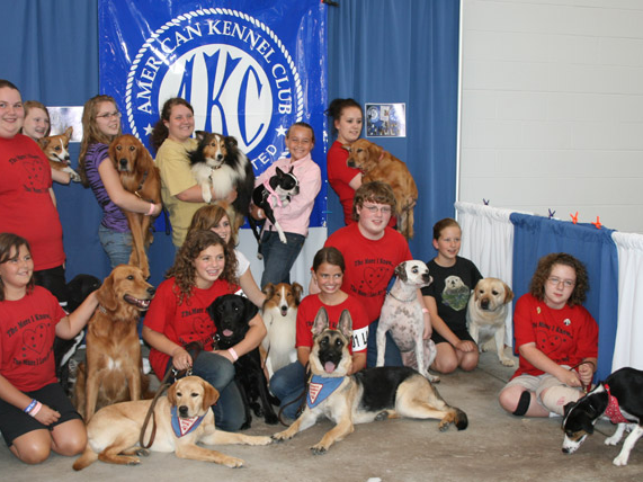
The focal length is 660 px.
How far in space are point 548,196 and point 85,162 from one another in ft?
13.7

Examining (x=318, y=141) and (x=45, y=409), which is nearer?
(x=45, y=409)

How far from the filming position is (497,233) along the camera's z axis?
4.76 metres

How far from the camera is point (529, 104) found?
236 inches

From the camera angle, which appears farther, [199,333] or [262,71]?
[262,71]

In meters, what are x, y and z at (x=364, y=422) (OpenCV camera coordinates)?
(0.22, 0.94, 3.43)

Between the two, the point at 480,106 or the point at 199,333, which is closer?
the point at 199,333

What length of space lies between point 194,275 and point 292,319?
69 cm

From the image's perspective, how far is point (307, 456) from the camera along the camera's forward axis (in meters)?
3.05

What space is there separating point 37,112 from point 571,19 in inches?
181

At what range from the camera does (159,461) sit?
2986 millimetres

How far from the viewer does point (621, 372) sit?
3.04m

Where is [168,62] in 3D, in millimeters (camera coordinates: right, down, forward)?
(-1161, -1353, 5011)

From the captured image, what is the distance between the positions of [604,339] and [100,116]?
3181mm

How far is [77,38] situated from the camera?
15.8 ft

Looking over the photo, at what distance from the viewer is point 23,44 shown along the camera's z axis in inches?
186

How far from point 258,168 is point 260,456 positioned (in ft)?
8.94

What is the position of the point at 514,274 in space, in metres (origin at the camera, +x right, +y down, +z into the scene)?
(1.32, 0.23, 4.53)

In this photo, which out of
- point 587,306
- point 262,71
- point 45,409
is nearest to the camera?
point 45,409

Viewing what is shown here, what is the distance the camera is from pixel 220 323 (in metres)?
3.39

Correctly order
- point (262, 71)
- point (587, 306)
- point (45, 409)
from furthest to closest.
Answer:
point (262, 71), point (587, 306), point (45, 409)

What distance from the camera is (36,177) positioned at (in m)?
3.45

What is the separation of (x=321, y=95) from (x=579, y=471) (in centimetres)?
341
